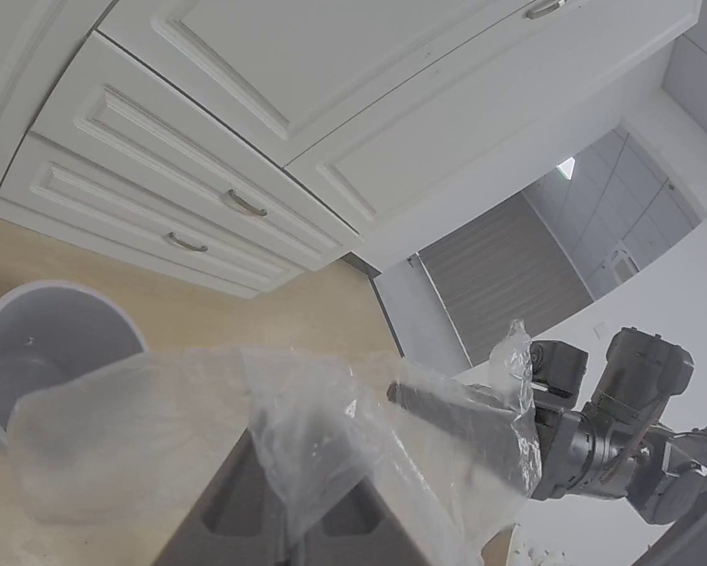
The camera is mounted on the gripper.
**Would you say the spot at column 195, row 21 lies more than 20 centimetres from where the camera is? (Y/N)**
Y.

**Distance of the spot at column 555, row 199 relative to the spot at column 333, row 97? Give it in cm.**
571 centimetres.

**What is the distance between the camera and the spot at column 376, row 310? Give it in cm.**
238 centimetres.

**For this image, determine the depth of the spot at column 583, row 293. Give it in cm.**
530 centimetres.

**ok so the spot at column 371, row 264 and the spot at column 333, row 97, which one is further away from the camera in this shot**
The spot at column 371, row 264.

